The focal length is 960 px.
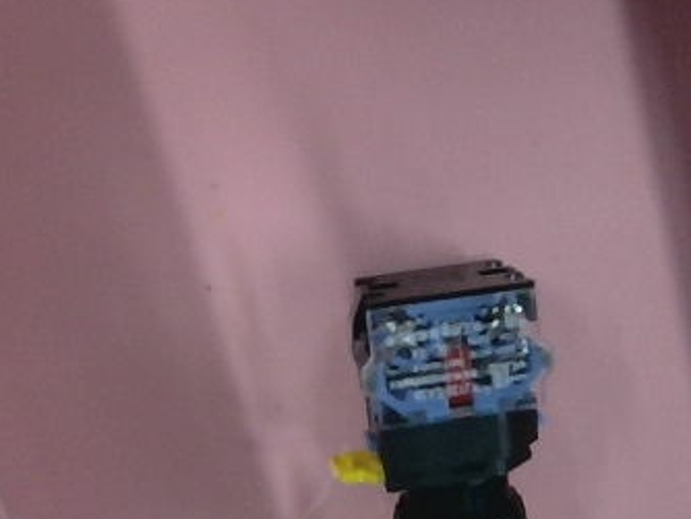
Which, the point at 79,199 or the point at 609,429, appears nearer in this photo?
the point at 79,199

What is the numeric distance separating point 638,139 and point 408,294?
0.213ft

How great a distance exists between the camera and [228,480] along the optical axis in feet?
0.704

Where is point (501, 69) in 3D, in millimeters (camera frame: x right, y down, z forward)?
(33, -40, 202)

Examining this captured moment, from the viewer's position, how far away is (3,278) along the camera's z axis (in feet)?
0.660

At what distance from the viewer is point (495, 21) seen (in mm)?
200

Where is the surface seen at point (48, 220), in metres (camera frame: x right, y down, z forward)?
(-0.061, -0.008, 0.200)

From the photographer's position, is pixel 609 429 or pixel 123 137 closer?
pixel 123 137

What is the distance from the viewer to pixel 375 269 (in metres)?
0.208

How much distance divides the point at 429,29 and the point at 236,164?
0.048 metres

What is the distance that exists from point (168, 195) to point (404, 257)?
0.052 m

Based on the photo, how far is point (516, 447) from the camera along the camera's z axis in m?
0.187

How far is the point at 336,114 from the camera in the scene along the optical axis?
0.200 m

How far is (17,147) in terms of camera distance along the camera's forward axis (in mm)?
196

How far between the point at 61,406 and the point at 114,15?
0.272 ft

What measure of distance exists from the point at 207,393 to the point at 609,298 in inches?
3.61

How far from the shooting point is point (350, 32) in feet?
0.648

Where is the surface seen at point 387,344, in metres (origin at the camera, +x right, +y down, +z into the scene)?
(0.008, 0.016, 0.181)

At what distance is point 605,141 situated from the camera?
0.678 feet
